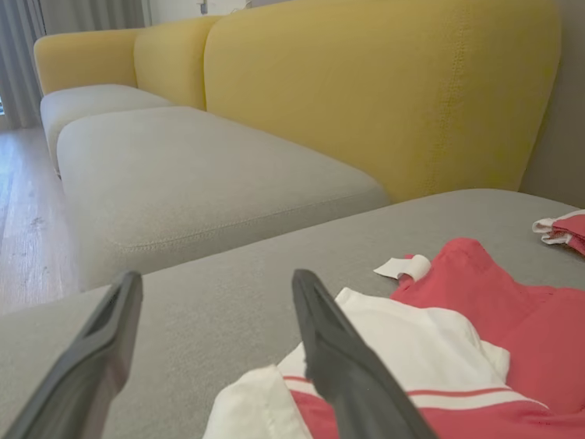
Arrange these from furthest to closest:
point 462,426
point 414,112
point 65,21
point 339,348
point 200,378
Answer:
point 65,21
point 414,112
point 200,378
point 462,426
point 339,348

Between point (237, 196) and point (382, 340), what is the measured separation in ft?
1.35

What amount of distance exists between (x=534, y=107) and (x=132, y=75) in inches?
91.88

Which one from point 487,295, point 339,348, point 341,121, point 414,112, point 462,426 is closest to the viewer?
point 339,348

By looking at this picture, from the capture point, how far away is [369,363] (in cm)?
7.6

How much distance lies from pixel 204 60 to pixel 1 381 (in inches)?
58.93

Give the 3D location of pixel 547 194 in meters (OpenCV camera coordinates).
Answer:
(0.524, -0.049, 0.900)

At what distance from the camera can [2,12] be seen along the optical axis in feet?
8.57

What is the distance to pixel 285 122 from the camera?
1.10m

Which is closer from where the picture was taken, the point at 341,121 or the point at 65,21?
the point at 341,121

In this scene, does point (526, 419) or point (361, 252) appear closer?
point (526, 419)

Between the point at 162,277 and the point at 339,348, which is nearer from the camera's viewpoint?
the point at 339,348

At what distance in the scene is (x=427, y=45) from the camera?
71.8cm

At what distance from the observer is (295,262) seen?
0.41 m

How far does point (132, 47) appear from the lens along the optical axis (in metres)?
2.39

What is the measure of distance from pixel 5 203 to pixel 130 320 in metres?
1.85

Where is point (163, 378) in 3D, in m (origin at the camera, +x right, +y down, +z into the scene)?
(-0.088, 0.111, 0.245)

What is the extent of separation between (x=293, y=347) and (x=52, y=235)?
4.167ft

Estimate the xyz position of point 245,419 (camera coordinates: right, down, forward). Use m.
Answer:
(-0.023, 0.102, 0.186)

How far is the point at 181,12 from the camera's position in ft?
8.02

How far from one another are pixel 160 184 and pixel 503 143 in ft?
2.14

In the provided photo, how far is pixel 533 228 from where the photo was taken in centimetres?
46.6

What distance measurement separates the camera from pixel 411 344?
268mm
